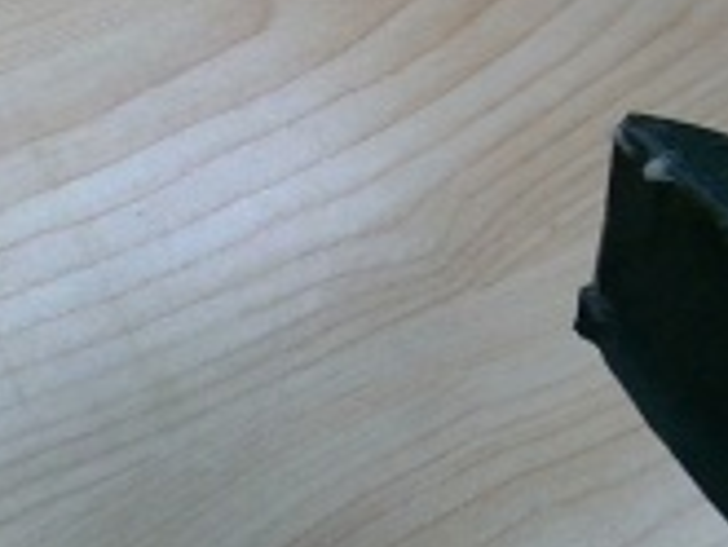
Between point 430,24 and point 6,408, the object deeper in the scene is point 430,24.
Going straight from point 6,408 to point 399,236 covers 7.9 centimeters.
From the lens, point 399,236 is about 18.7 centimeters away.
